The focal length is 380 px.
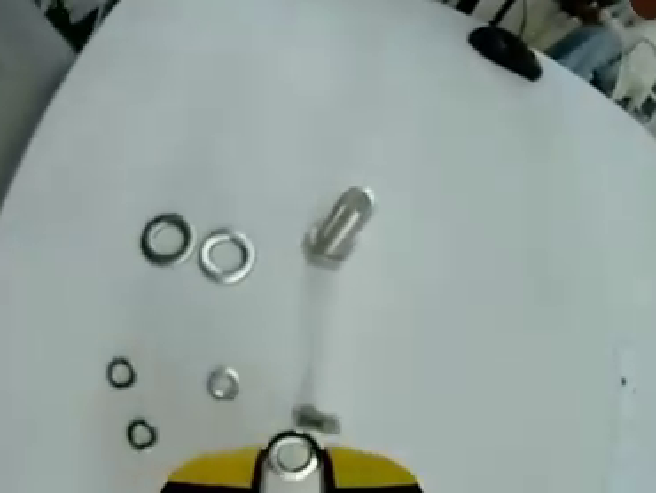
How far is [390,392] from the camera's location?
226 mm

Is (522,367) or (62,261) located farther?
(522,367)

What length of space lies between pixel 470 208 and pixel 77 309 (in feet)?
0.98

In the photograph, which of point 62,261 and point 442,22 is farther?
point 442,22

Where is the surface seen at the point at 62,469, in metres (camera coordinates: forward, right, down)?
(0.154, -0.157, 0.132)

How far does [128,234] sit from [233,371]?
0.11 m

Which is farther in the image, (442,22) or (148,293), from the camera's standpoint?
(442,22)

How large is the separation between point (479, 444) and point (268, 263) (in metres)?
0.20

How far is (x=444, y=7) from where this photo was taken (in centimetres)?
43.1

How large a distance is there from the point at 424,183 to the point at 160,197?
0.650 feet

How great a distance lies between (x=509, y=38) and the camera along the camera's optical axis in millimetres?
395

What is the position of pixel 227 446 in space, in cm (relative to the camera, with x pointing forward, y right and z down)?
(18.9, -5.6, 11.4)

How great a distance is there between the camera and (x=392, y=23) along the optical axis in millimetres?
375

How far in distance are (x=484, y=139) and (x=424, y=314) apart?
0.20 metres

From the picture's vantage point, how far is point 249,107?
0.28m

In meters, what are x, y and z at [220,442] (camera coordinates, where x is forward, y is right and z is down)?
(0.189, -0.060, 0.112)

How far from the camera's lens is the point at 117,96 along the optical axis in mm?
256

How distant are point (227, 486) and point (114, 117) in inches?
10.86

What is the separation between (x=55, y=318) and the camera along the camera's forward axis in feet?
0.61

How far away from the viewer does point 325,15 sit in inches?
13.86

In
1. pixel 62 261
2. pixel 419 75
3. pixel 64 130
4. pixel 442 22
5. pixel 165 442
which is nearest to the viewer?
pixel 165 442

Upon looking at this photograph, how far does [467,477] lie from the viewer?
21.7cm

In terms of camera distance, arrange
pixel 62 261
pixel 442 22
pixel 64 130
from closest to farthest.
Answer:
pixel 62 261, pixel 64 130, pixel 442 22
